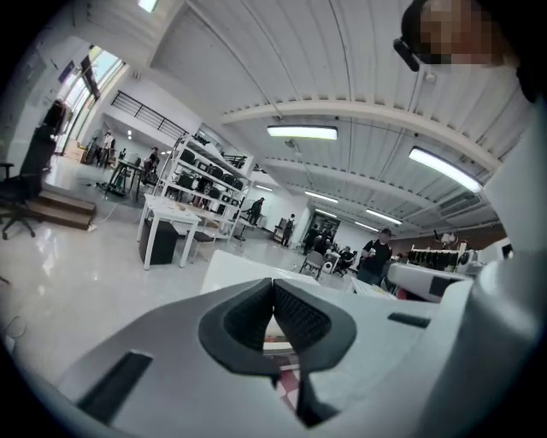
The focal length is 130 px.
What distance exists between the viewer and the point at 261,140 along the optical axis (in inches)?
121.27

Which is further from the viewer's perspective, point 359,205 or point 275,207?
point 275,207

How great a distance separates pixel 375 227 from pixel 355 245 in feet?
3.328

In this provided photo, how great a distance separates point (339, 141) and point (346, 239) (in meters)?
3.747

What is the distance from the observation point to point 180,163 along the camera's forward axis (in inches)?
71.96

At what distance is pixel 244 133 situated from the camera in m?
2.959

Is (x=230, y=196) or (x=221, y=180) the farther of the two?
(x=230, y=196)

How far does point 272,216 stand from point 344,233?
9.569 ft

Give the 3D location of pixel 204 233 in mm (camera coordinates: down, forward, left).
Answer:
(309, 2093, 1176)

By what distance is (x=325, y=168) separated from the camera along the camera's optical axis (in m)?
3.192

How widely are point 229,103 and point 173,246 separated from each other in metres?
2.716

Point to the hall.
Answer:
(376,255)

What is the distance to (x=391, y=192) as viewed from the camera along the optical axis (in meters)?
2.397

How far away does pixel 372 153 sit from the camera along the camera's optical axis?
1873 millimetres

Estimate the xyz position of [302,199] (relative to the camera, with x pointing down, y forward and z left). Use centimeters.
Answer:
(-64.0, 483.5, -119.5)

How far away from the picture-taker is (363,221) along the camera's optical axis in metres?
4.239

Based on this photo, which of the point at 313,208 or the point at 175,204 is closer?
the point at 175,204

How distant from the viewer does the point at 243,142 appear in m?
3.131
